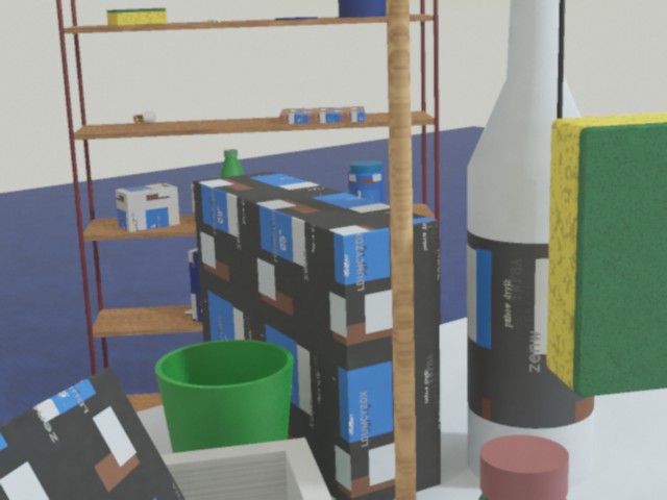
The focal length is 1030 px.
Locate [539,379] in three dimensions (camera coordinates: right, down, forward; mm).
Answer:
(117, 74, 583)

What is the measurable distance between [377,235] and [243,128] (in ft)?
5.036

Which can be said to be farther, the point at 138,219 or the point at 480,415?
the point at 138,219

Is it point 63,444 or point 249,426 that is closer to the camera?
point 63,444

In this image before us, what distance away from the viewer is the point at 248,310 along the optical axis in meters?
0.668

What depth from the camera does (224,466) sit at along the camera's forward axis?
48.8cm

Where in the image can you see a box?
[327,315]

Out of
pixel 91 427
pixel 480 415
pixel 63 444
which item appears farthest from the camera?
pixel 480 415

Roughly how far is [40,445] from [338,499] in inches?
11.75

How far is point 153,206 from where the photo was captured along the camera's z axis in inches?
83.58

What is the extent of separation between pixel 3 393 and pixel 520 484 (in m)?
2.246

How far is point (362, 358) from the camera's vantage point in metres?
0.565

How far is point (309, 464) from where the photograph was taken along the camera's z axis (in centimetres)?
47.8

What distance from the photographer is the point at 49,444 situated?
0.332 metres

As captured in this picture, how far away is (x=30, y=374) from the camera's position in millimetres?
2522

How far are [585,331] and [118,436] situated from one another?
193 mm

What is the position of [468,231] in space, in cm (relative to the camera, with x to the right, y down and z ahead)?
(7.9, -1.1, 59.8)

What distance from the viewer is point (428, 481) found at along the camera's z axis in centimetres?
60.7
